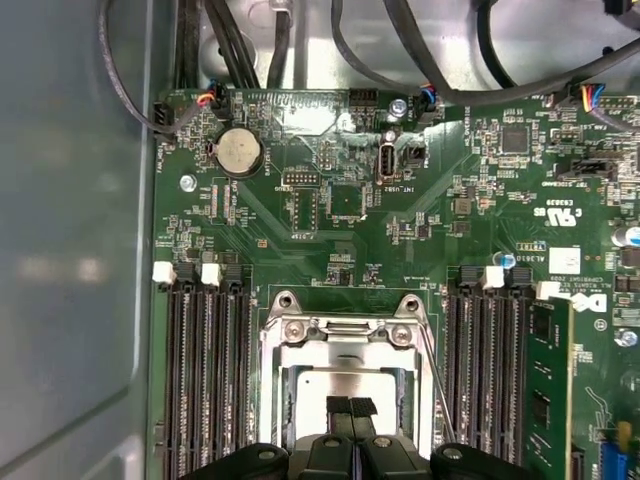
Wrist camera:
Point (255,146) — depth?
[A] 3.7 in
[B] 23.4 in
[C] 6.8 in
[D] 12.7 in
C
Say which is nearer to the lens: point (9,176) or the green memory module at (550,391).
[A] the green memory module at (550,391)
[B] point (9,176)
B
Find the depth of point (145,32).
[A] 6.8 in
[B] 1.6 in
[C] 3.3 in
A
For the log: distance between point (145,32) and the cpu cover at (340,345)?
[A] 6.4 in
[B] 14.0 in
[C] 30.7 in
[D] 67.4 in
A
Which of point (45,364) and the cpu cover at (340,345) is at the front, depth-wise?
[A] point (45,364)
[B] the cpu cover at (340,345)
A
